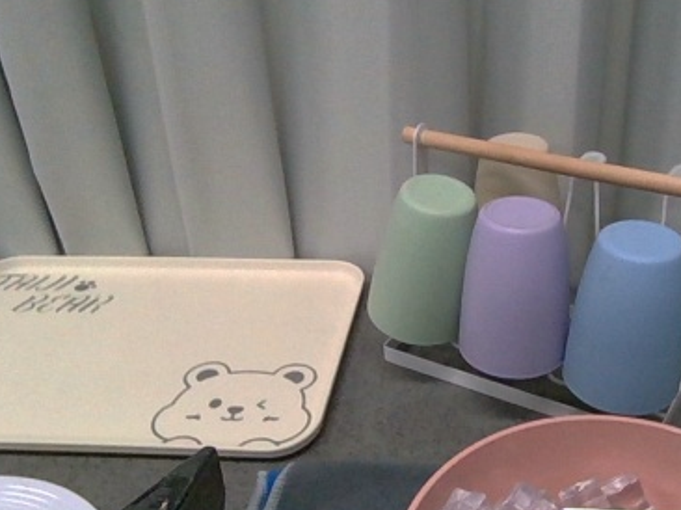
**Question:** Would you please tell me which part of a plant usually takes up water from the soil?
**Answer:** The roots

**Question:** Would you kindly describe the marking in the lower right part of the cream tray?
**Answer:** It is a grey line drawing of a winking bear.

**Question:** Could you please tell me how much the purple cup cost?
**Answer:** I'm sorry, but the photo doesn't show what the purple cup cost.

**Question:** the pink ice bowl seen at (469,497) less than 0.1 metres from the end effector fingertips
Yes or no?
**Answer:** No

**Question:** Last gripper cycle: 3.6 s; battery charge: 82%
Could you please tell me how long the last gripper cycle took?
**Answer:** The last gripper cycle took 3.6 seconds.

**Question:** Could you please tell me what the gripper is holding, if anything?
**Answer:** Nothing that can be seen

